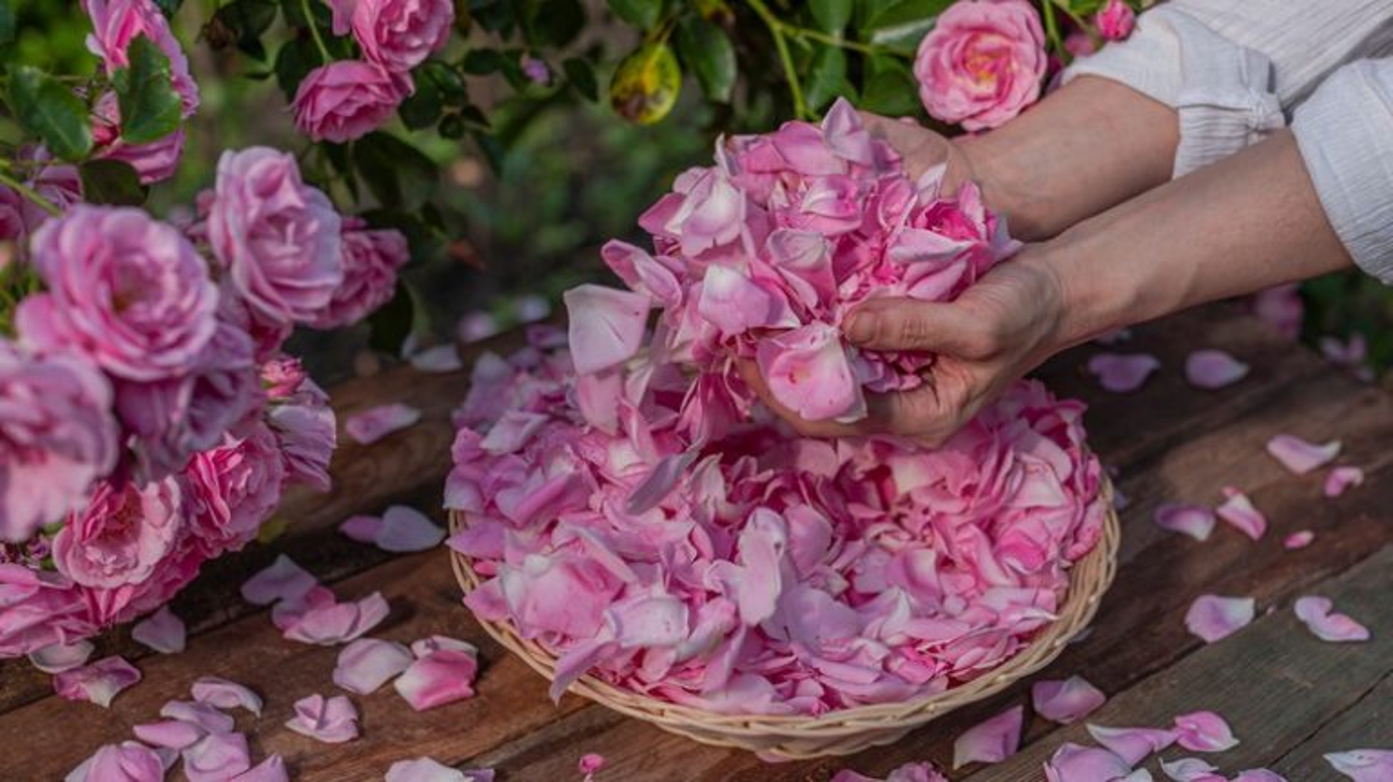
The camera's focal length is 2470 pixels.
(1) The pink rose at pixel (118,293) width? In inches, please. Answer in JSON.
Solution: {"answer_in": 3.2}
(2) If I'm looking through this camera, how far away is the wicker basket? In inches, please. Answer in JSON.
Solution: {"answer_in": 50.3}
